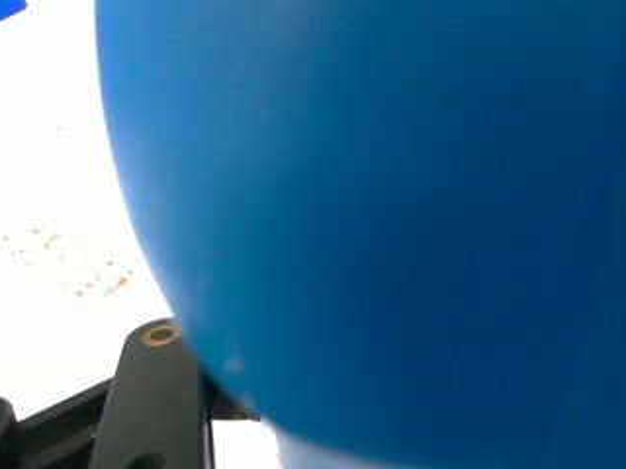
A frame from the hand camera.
1. Tell me the distance between the camera and the surface at <92, 186>.
9.1 inches
2. Need the farther of the surface at <89, 288> and the surface at <24, 30> from the camera.
the surface at <24, 30>
3. Along the viewing direction, how far away is the surface at <90, 92>?
11.2 inches
4. Find the distance between the surface at <132, 292> and the camera.
7.5 inches
5. At what distance from the camera does the surface at <81, 131> appear?
10.2 inches
